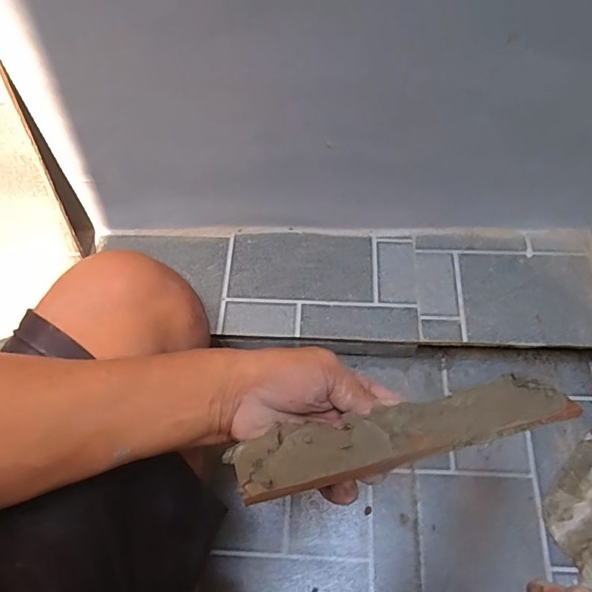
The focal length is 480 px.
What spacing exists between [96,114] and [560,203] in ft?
1.88

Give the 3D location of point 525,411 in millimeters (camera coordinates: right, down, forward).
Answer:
(165, 83, 347)

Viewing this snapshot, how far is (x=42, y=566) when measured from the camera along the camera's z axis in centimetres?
34.4

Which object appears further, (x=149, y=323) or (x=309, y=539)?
(x=309, y=539)

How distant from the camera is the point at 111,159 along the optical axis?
573mm

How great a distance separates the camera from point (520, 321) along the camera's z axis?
0.62 m

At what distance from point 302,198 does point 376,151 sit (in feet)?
0.38

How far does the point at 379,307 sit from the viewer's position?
0.64m

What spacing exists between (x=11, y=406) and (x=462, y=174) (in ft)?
1.75

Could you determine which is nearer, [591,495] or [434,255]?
[591,495]

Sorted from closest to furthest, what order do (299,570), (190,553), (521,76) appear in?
(190,553), (521,76), (299,570)

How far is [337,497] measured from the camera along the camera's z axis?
1.078 feet

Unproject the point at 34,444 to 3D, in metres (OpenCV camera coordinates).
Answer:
(-0.167, 0.095, 0.309)

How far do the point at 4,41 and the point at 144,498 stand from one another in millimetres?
426

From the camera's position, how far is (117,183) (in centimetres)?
61.1

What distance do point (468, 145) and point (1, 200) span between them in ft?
1.80

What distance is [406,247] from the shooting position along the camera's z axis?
678 mm

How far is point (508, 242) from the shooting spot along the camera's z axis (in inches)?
26.48

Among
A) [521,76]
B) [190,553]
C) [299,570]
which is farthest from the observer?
[299,570]

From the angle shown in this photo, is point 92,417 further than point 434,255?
No

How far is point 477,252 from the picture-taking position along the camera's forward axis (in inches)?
26.35

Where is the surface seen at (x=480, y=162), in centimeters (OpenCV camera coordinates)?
(22.2, -16.1, 58.1)

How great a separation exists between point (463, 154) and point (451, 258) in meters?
0.15
